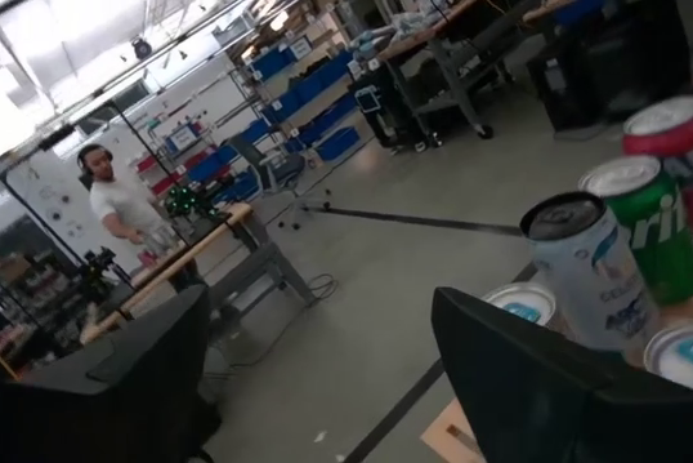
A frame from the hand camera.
Q1. Which way should the gripper drift, left or right, to steer clear of the red can @ (665, 129)?
A1. left

Q2. To open up the sideways distance to the red can @ (665, 129), should the arm shift left or right as seen by the wrist camera?
A2. left

